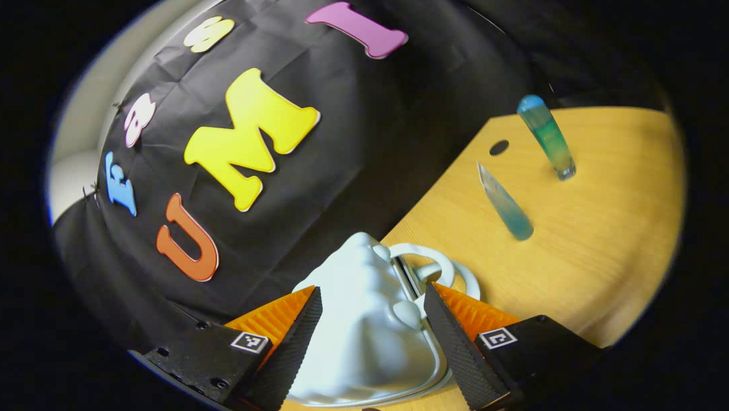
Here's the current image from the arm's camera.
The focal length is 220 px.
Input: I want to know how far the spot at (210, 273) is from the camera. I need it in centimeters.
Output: 53 centimeters.
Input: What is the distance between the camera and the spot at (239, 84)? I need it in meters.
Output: 0.40 meters.
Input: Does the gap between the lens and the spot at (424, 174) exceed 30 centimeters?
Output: Yes.
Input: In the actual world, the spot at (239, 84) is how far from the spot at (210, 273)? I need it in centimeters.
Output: 64 centimeters.
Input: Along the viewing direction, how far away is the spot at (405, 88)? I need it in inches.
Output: 18 inches.
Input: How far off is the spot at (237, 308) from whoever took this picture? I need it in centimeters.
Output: 57 centimeters.
